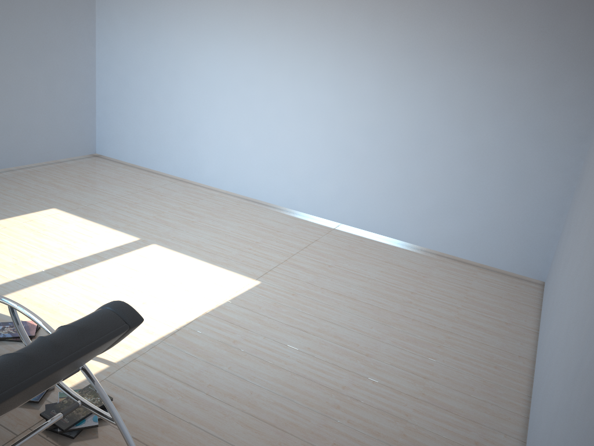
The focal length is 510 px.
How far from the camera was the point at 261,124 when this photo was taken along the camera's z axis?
20.7 ft

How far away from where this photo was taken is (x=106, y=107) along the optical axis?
24.3 ft

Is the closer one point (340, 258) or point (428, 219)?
point (340, 258)

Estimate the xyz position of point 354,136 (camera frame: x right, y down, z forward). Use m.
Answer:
(0.65, -0.98, 5.81)

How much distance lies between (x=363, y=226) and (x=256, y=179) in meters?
1.52

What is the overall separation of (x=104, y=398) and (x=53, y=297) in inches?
70.7

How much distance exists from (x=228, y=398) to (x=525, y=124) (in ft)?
12.5

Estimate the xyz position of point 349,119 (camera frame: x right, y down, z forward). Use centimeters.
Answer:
(59, -116, 579)

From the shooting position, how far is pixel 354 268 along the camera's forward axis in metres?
5.07

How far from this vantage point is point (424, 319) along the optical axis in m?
4.28

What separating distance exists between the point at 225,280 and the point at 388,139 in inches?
96.7

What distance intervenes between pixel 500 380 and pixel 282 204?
11.7ft

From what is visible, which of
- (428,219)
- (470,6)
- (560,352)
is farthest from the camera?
(428,219)

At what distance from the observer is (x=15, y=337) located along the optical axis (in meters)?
3.30

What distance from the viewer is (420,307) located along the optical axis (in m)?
4.46

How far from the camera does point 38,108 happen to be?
6.67 m

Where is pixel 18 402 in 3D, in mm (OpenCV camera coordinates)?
(-944, 607, 1746)

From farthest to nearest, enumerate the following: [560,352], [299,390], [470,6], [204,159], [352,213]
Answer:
[204,159] > [352,213] > [470,6] > [299,390] > [560,352]

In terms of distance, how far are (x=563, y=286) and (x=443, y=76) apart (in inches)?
103

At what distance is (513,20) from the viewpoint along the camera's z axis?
4.82 m

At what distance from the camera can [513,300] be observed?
4843 mm

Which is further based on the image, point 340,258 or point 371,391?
point 340,258

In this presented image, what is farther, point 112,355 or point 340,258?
point 340,258
